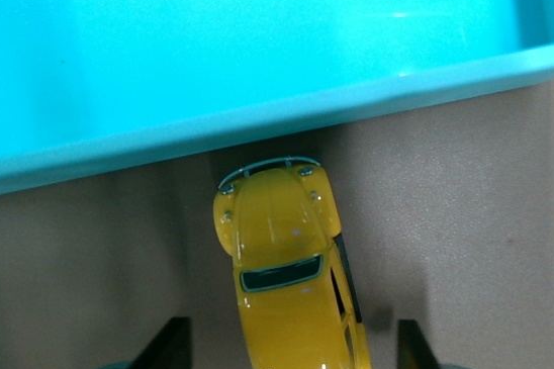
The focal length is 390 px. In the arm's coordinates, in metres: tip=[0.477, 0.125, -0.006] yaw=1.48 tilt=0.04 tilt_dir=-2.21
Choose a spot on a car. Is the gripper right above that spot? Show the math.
Car: at (291, 289)
Going straight down, the gripper lands at: (294, 331)
Gap right in the image ≈ 0.002 m
Gap up in the image ≈ 0.028 m
Image right, in the arm's axes = (cos(yaw), sin(yaw)) = (cos(1.48), sin(1.48)) = (0.091, 0.996)
Image up, in the arm's axes = (-sin(yaw), cos(yaw)) = (-0.996, 0.091)
Move = gap right × image right + gap up × image up = 0.002 × (0.091, 0.996) + 0.028 × (-0.996, 0.091) = (-0.028, 0.005) m
Target = tip + move = (0.477, 0.125) + (-0.028, 0.005) = (0.449, 0.130) m
Length of the move = √((-0.028)² + 0.005²) = 0.028 m
Lined up (within 0.02 m)? 0.028 ≥ 0.02, so no
